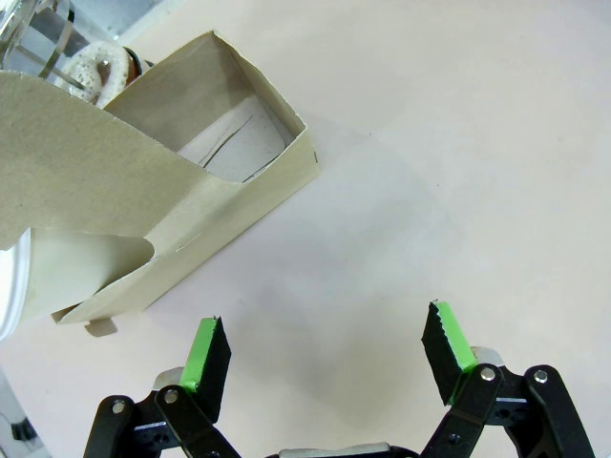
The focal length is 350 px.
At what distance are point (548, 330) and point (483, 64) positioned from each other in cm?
21.4

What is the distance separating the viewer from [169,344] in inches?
9.82

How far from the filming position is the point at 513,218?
0.220 m

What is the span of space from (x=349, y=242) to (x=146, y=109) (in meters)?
0.162

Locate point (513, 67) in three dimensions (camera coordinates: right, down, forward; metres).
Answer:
(0.170, -0.137, 0.225)

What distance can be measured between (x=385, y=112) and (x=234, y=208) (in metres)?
0.131

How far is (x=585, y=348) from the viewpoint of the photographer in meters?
0.203

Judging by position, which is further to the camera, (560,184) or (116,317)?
(116,317)

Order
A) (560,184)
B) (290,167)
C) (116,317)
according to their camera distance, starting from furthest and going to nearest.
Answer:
(116,317) > (560,184) > (290,167)

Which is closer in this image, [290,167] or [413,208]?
[290,167]

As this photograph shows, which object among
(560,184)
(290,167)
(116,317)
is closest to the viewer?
(290,167)

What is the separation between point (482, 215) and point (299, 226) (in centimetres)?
13.1

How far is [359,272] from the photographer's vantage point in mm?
233

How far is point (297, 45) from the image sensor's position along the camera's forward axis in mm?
250

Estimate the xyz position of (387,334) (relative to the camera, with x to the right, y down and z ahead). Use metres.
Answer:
(0.056, 0.069, 0.228)

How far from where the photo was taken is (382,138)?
0.237 m

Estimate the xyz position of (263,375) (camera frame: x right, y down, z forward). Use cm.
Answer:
(-3.0, 10.3, 23.8)

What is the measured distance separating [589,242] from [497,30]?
0.631 feet

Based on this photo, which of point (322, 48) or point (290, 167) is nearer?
point (290, 167)

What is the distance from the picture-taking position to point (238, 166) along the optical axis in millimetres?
250

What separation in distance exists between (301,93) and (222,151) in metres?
0.074

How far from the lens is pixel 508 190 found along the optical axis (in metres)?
0.221

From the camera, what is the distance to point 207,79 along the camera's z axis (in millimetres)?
203
